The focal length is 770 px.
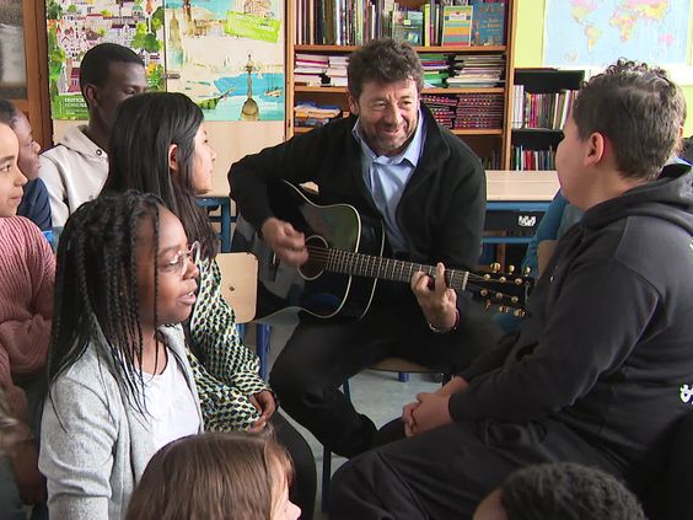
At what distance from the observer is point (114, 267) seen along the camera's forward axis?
1.25 metres

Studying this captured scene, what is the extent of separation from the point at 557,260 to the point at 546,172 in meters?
2.70

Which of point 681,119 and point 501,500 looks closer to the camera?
point 501,500

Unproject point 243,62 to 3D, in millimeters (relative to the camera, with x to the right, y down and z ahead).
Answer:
(-619, -1193, 4622)

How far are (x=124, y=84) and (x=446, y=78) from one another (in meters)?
2.69

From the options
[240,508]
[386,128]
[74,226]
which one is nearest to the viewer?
[240,508]

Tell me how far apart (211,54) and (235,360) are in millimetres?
3335

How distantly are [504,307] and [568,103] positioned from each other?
3278 millimetres

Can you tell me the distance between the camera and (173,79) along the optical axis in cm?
464

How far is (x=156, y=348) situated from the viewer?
1.38 meters

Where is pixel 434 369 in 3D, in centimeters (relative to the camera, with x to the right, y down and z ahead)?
(23, 29, 205)

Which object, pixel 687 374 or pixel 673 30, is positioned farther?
pixel 673 30

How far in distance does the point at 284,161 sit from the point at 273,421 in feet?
3.02

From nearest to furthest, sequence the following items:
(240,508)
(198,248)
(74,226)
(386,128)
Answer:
1. (240,508)
2. (74,226)
3. (198,248)
4. (386,128)

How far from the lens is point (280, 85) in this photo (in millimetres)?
4682

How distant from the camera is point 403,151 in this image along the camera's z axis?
2.17 m

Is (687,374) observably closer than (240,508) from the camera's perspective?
No

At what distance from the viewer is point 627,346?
1.28 meters

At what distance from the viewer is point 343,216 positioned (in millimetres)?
2209

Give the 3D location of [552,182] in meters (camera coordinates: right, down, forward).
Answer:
(0.93, -0.35, 3.55)

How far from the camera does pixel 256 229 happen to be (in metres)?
2.35

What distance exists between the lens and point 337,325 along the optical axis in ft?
6.95

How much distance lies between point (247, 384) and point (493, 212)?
69.5 inches
